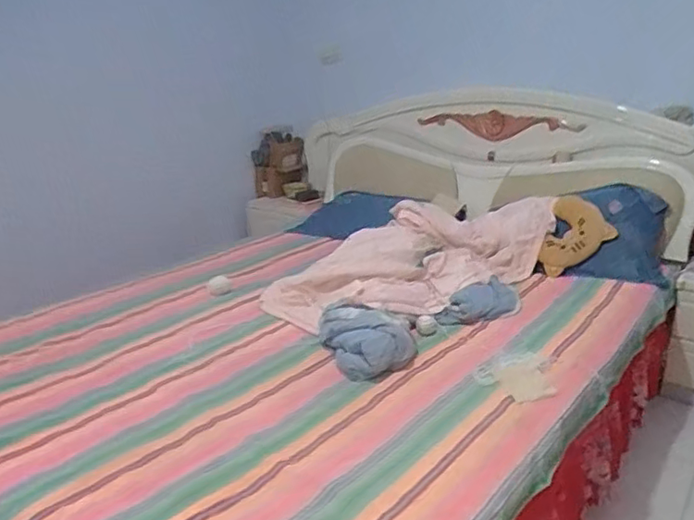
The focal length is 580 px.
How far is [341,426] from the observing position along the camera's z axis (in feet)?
4.412

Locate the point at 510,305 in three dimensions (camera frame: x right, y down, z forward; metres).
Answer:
(0.528, 0.148, 1.881)

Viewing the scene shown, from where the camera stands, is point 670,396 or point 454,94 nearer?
point 670,396

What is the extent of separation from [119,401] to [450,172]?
1837mm

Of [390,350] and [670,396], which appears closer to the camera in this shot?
[390,350]

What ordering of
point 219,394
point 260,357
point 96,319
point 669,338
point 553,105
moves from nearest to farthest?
1. point 219,394
2. point 260,357
3. point 96,319
4. point 669,338
5. point 553,105

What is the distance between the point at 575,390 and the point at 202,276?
141.6cm

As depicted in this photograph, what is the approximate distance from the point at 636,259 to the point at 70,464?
6.132ft

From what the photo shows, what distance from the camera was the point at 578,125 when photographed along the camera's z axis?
252.4 centimetres

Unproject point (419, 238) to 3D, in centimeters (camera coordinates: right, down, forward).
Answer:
(25.9, -7.8, 207.7)

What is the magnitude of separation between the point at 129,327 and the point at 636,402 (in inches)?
64.61

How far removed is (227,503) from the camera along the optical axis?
1.129 m

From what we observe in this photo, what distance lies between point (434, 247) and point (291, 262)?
2.117ft

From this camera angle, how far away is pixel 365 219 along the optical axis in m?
2.426

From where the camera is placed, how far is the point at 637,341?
5.934ft

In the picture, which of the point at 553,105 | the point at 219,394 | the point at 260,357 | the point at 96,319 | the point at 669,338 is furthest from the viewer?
the point at 553,105

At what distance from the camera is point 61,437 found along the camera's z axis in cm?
132.2

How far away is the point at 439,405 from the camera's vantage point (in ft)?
4.712

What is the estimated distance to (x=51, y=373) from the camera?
1631mm

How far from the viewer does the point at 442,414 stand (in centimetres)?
140.1

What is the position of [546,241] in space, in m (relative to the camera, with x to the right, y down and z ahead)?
(0.739, -0.070, 2.157)

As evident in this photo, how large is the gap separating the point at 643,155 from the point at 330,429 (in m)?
1.931

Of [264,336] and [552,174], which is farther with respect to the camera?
[552,174]
